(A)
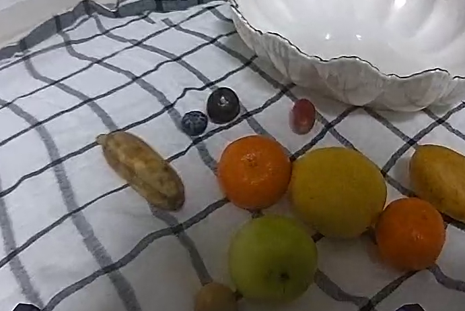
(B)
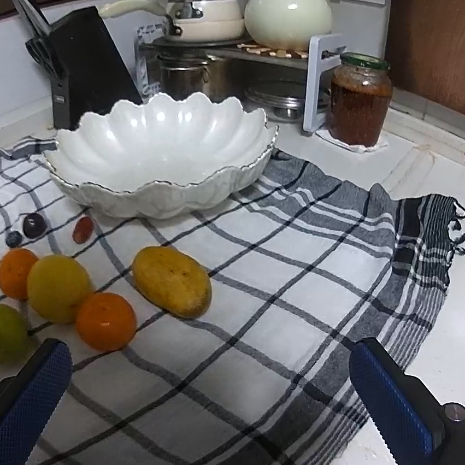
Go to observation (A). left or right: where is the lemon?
right
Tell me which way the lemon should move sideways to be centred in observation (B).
right
